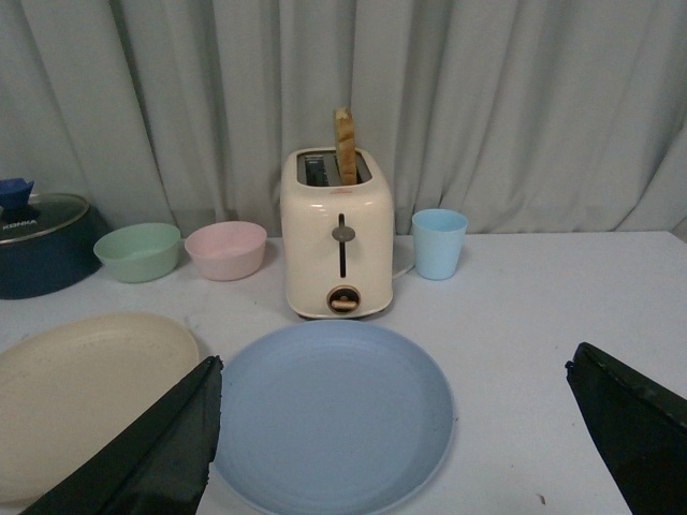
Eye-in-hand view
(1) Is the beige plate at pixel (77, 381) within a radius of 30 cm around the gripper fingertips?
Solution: No.
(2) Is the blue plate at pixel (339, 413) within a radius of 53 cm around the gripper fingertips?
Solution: Yes.
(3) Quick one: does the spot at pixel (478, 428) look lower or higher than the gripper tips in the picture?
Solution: Lower.
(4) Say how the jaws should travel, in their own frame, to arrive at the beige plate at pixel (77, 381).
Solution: 28.3 cm to the left / 25.4 cm down / 23.9 cm forward.
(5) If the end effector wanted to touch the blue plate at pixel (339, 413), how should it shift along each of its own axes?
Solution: 1.3 cm to the left / 25.5 cm down / 20.1 cm forward.
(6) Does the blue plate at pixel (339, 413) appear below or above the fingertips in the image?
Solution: Below.
